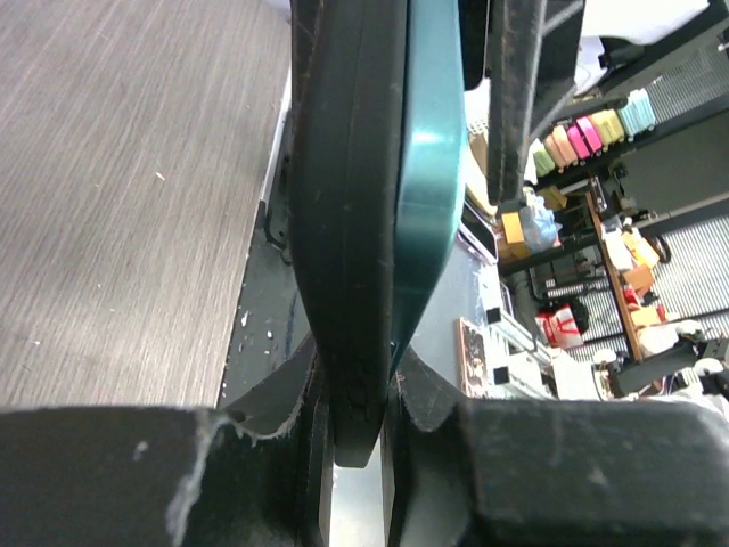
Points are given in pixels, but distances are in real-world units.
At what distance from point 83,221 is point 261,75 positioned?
302 mm

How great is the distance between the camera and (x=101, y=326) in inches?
11.51

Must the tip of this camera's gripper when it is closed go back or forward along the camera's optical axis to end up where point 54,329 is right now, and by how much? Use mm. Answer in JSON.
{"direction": "forward", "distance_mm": 120}

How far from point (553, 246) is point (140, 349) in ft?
10.85

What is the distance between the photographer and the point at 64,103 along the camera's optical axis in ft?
1.05

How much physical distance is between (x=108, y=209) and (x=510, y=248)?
3.17 m

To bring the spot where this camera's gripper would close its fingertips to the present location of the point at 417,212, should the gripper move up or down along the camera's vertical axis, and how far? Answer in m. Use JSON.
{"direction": "up", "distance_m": 0.026}

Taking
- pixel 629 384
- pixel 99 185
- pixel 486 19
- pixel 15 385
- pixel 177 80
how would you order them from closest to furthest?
pixel 486 19 → pixel 15 385 → pixel 99 185 → pixel 177 80 → pixel 629 384

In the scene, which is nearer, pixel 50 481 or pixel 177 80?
pixel 50 481

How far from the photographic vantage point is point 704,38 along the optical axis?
36.5 cm

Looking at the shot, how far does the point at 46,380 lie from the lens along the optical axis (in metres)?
0.26

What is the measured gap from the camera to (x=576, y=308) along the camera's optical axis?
3.74m

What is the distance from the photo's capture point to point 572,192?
4.12 meters

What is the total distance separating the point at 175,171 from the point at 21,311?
0.17 m

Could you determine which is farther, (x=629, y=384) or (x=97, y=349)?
(x=629, y=384)

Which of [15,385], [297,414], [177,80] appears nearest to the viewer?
[297,414]

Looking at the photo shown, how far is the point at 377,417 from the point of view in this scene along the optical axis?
9.4 cm

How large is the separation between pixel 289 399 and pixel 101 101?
0.36 m

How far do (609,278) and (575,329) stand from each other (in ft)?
3.84

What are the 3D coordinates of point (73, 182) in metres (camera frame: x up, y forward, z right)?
(0.065, 0.308, -0.203)

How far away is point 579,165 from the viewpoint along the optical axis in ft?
13.46

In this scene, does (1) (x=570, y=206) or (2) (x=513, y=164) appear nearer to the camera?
(2) (x=513, y=164)

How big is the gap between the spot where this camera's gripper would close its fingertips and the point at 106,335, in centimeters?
22.1

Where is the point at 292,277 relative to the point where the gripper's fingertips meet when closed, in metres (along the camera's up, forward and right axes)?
(0.017, 0.301, -0.070)

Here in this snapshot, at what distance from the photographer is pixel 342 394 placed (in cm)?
8.6

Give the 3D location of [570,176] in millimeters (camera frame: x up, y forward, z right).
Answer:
(927, 4127, 1897)

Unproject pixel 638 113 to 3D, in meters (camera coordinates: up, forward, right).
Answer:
(1.372, 3.735, 2.303)
